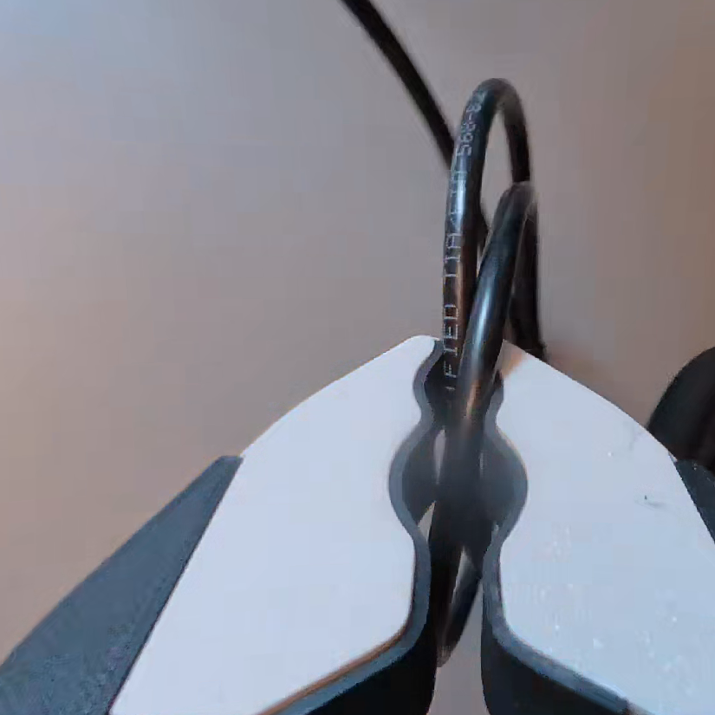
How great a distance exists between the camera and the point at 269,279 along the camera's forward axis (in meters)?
0.21

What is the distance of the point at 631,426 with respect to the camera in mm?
96

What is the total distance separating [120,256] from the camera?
8.27 inches

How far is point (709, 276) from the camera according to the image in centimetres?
23.7

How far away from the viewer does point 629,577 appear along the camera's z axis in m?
0.07

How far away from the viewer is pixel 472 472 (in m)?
0.11

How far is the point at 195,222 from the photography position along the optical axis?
8.41 inches

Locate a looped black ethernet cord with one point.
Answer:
(471,250)
